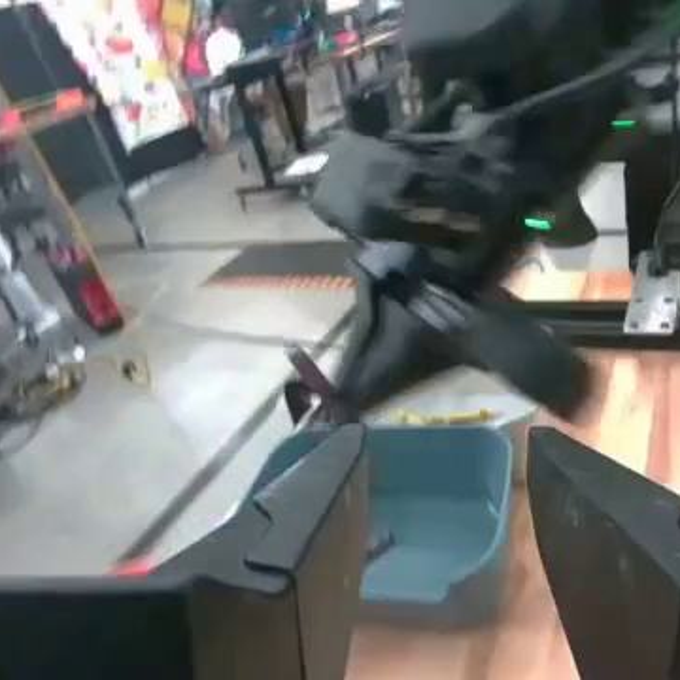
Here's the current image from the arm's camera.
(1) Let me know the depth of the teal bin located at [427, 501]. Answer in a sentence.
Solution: The teal bin located at [427, 501] sits 0.528 m from the camera.
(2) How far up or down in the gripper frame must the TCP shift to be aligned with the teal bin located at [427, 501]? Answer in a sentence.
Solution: To bring the jaws onto the teal bin located at [427, 501] vertically in the wrist view, the gripper should travel 0.251 m down.
